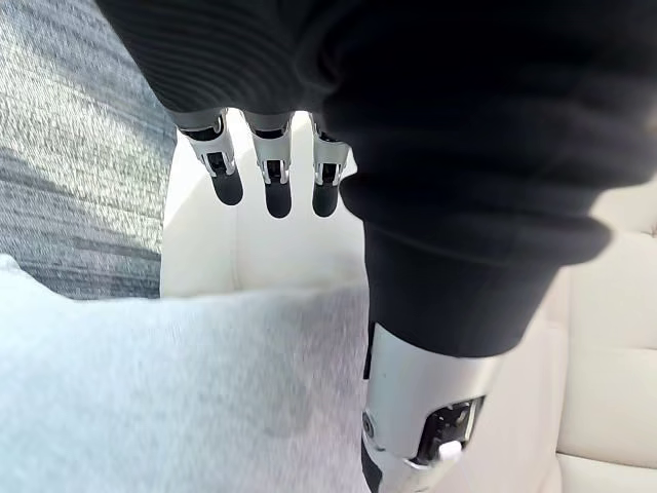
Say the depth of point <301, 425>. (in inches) 5.5 inches.
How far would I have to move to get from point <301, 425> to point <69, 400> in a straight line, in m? 0.094 meters.
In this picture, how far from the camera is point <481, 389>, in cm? 6.5 centimeters.
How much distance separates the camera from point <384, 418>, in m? 0.073 meters.
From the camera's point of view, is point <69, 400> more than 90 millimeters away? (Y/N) Y.
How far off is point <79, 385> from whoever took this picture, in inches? 5.2 inches.
